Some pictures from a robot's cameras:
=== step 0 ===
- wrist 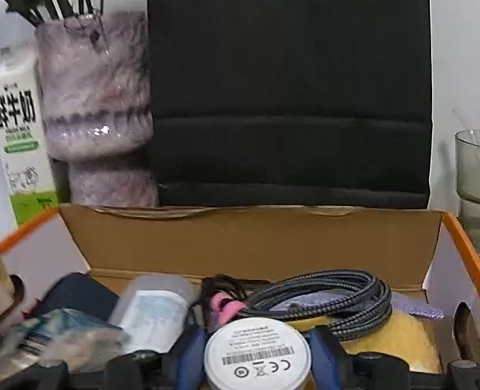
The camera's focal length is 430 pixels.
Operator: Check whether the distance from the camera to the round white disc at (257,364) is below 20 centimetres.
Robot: yep
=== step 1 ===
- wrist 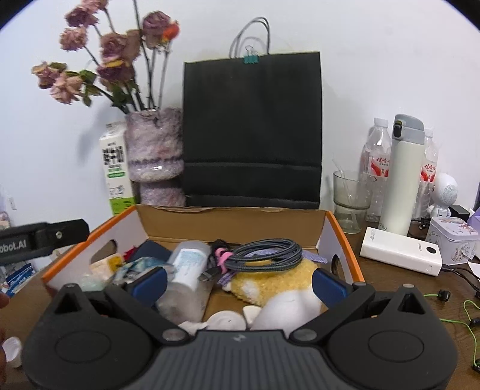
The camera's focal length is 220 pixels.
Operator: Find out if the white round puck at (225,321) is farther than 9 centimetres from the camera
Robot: yep
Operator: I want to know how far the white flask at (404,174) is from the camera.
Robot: It's 29.2 centimetres away.
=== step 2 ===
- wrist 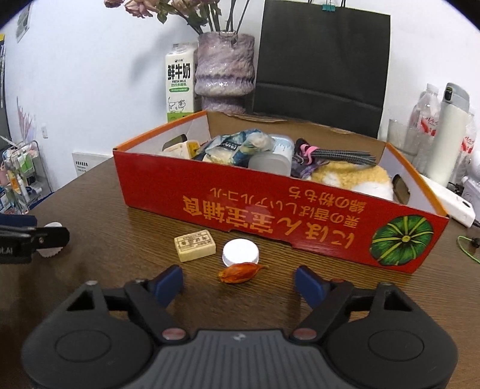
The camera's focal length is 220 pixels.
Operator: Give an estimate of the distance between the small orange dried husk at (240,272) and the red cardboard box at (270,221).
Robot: It's about 5.1 centimetres.
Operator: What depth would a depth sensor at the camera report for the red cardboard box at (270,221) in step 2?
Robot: Roughly 18.3 centimetres from the viewpoint.
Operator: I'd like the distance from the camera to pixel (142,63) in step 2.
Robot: 53.6 centimetres or so.
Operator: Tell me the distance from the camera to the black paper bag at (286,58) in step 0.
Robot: About 35.5 centimetres from the camera.
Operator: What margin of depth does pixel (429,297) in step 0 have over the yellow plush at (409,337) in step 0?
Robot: 11.0 centimetres farther.
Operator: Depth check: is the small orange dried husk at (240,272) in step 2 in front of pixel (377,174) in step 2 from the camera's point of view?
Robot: yep
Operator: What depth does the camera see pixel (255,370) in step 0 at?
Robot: Pixel (255,370) in step 0 sits about 12.4 centimetres away.
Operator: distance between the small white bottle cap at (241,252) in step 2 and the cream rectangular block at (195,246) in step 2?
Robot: It's about 3.7 centimetres.
